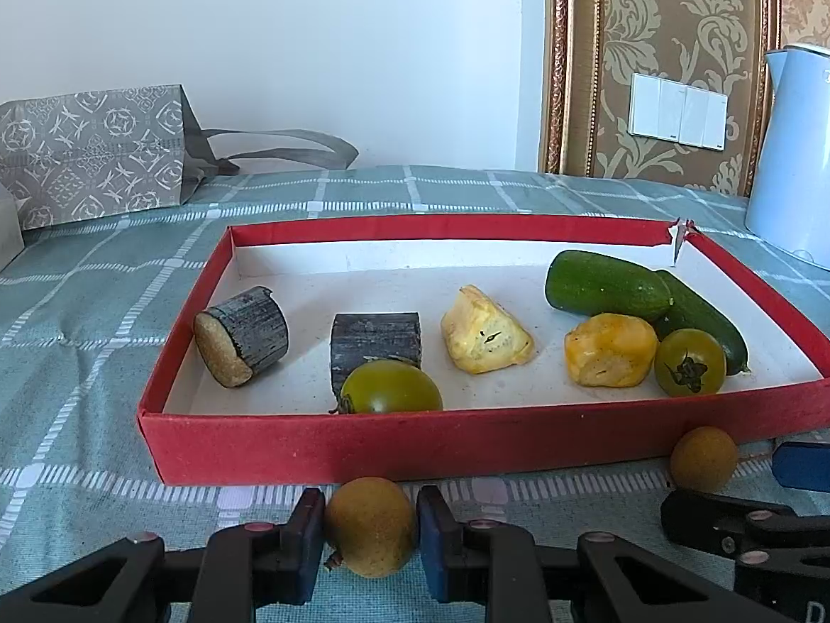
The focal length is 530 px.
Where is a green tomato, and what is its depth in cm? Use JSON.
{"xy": [377, 384], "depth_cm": 17.8}
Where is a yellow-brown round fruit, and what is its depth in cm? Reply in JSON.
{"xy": [369, 516], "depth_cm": 13.7}
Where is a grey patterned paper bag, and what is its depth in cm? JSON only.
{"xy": [89, 154], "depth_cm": 42.1}
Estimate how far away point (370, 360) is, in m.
0.195
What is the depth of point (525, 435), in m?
0.172
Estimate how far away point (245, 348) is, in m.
0.213
